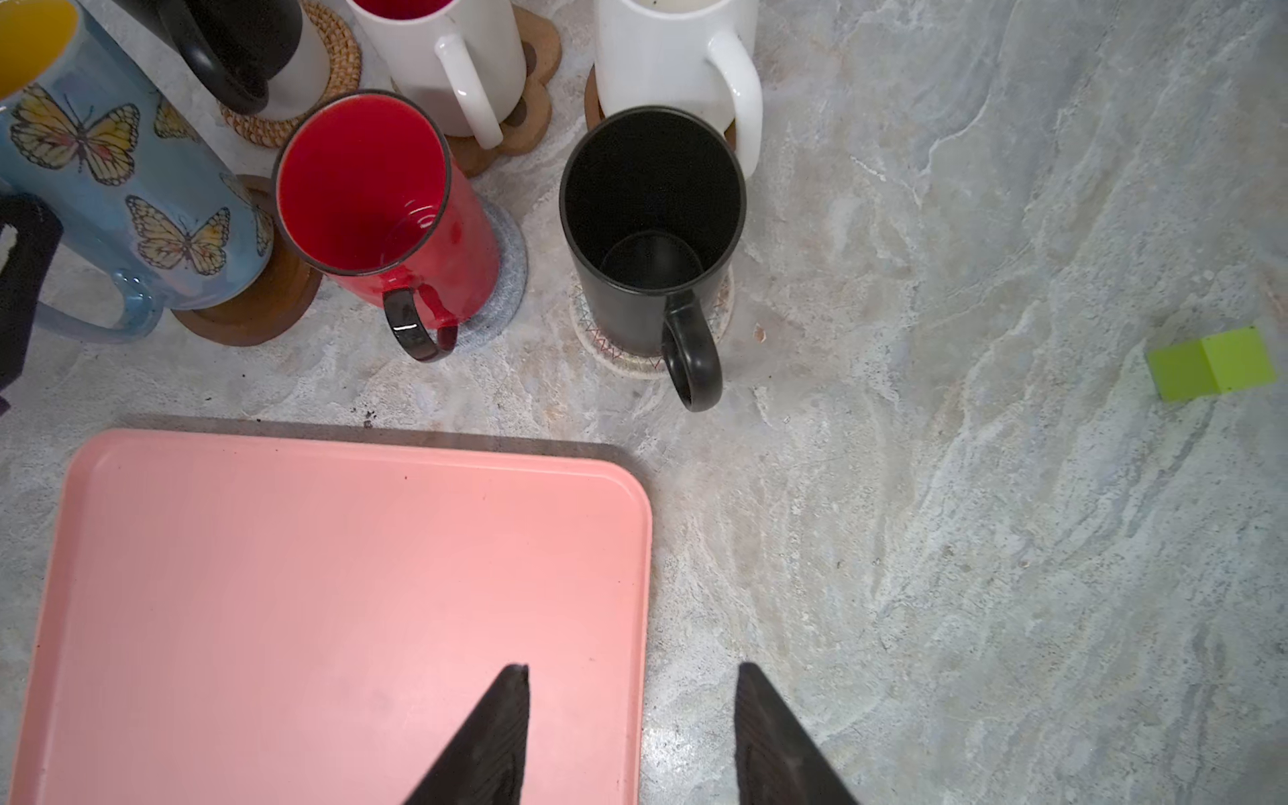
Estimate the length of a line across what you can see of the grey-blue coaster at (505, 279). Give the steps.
True size ≈ 8.5 cm
Opposite edges: (487, 343), (507, 213)
Size in pixels = √((507 − 487)² + (343 − 213)²) = 132 px
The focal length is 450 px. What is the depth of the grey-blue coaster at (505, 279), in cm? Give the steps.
Distance = focal length × true size ÷ size in pixels = 450 × 8.5 ÷ 132 = 29.0 cm
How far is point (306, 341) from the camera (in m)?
0.309
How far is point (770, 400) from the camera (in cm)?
28.6
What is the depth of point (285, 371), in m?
0.307
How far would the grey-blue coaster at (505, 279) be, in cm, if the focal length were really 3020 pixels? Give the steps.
Distance = focal length × true size ÷ size in pixels = 3020 × 8.5 ÷ 132 = 194.5 cm
